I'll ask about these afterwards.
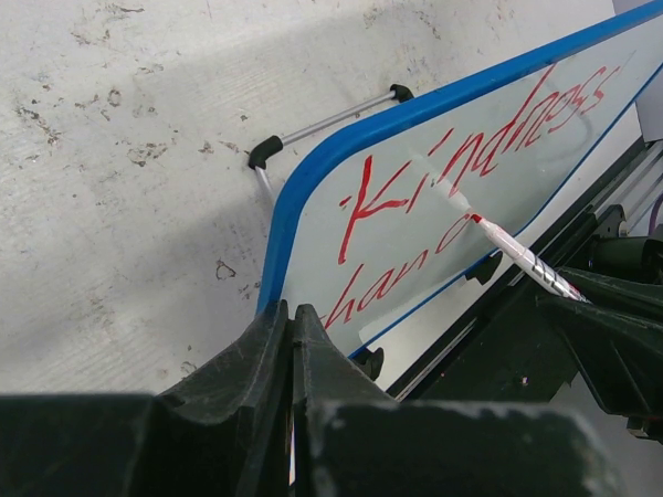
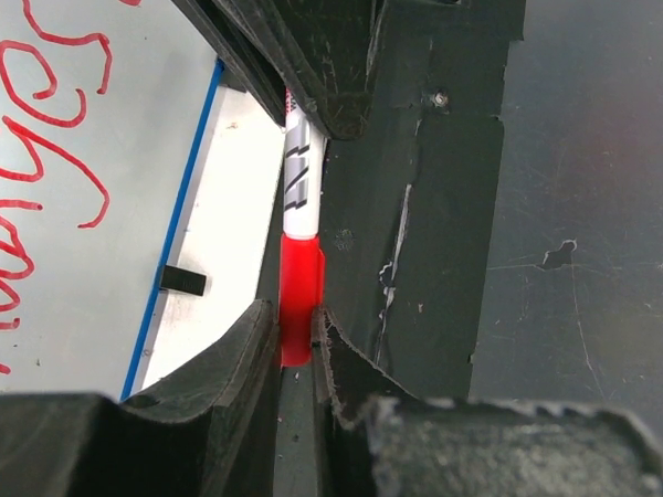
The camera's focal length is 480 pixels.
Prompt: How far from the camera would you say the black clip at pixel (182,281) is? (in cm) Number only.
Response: 27.1

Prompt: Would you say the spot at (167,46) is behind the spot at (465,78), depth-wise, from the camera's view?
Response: nope

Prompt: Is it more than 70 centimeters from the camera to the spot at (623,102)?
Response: nope

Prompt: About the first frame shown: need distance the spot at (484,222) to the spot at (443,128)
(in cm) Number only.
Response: 12.5

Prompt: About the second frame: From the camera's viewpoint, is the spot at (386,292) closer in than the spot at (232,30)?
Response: nope

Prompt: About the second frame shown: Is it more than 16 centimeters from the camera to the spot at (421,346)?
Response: yep

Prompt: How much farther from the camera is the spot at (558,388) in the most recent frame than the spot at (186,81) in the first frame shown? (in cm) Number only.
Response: 9.1

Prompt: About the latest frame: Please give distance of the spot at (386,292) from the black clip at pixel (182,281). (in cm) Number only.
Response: 13.8

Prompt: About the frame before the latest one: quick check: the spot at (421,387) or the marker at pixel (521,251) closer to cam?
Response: marker at pixel (521,251)

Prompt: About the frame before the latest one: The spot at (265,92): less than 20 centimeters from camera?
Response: nope

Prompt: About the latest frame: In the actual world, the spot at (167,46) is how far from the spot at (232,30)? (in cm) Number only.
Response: 17.0

